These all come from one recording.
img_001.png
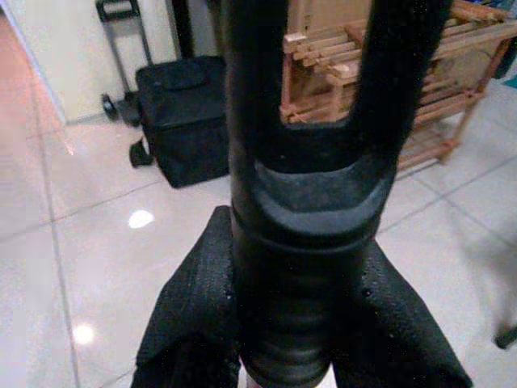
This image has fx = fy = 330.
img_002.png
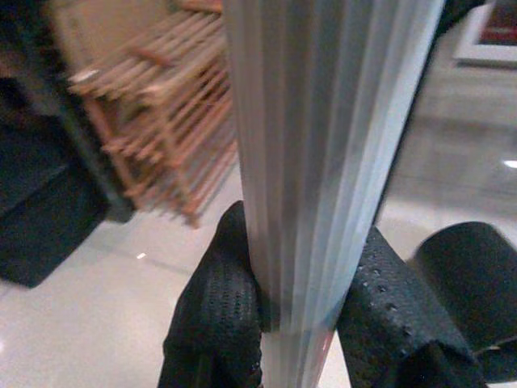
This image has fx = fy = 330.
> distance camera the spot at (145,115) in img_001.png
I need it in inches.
Somewhere near 39.1 in.
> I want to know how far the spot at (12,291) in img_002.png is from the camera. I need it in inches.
34.8 in, roughly.
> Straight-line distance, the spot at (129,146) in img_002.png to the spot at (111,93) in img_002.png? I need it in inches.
Roughly 5.8 in.
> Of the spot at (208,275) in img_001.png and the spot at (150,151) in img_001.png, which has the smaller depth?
The spot at (208,275) in img_001.png is in front.
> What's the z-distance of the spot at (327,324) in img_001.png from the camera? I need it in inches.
The spot at (327,324) in img_001.png sits about 2.5 in away.
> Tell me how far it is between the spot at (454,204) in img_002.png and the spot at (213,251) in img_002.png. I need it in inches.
My estimate is 42.1 in.
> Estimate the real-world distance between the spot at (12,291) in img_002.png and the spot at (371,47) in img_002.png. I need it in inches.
It comes to 44.2 in.
